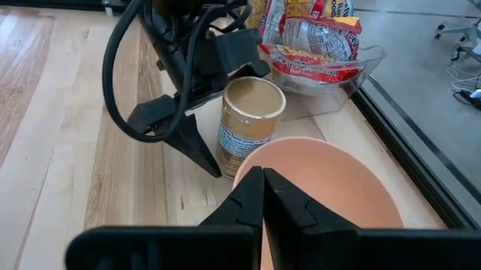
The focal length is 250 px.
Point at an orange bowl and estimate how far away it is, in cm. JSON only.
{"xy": [318, 166], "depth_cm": 26.2}
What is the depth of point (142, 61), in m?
0.42
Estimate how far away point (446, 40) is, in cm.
308.3
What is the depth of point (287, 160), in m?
0.26
